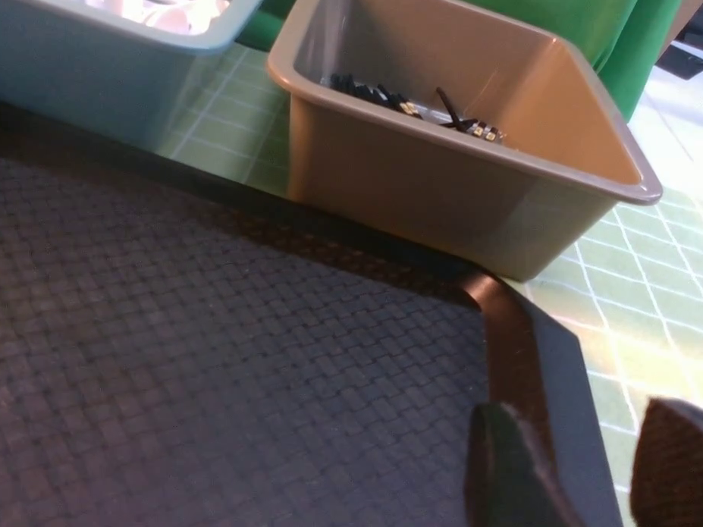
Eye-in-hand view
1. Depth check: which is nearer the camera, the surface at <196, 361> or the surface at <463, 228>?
surface at <196, 361>
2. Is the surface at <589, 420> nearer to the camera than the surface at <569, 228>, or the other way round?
surface at <589, 420>
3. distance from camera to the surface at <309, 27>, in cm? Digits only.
42.2
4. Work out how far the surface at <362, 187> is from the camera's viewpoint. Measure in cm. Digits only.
38.5
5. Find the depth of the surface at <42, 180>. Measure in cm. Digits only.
37.2
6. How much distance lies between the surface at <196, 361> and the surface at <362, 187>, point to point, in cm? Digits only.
14.3
